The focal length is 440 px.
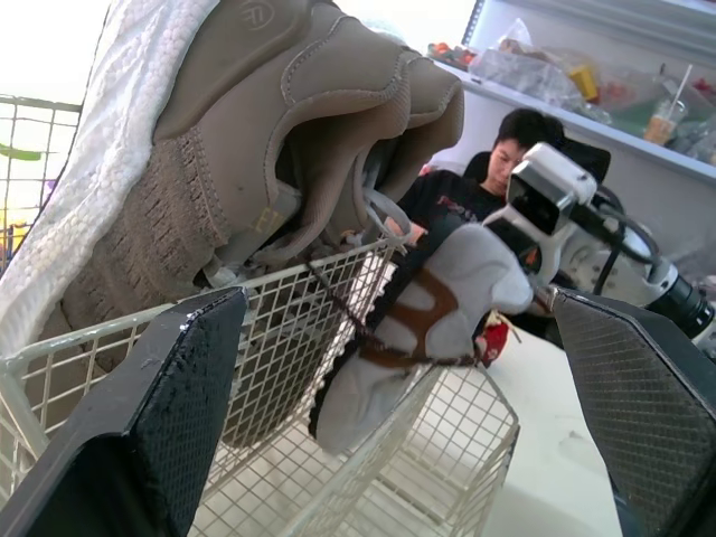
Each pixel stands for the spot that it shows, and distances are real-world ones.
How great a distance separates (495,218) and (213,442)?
263mm

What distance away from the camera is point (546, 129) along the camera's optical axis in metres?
1.19

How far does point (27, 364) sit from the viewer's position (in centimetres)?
11.8

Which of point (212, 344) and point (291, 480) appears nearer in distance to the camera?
point (212, 344)

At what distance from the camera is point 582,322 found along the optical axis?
9.0cm

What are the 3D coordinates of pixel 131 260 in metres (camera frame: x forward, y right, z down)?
(0.167, -0.087, -0.003)

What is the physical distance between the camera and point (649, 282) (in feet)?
0.97

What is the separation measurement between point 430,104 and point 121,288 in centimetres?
15.7

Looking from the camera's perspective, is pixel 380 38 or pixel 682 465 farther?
pixel 380 38

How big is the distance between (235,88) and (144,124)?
3.9 centimetres

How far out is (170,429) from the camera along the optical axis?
6.3 centimetres

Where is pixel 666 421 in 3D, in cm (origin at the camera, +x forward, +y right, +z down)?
(6.4, 4.5, 2.3)

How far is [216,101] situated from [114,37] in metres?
0.05

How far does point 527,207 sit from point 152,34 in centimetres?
23.4

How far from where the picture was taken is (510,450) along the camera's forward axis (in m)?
0.30

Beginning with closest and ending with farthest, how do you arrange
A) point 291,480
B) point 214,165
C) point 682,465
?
point 682,465, point 214,165, point 291,480

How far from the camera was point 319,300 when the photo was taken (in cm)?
26.8

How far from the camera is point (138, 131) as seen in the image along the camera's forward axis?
0.540 ft

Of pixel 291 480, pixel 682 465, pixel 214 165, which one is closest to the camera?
pixel 682 465

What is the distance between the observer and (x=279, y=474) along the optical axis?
328mm

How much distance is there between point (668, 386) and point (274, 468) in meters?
0.32

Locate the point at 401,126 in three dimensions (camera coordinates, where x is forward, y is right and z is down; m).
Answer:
(0.181, 0.017, -0.057)

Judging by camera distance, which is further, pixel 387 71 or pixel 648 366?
pixel 387 71
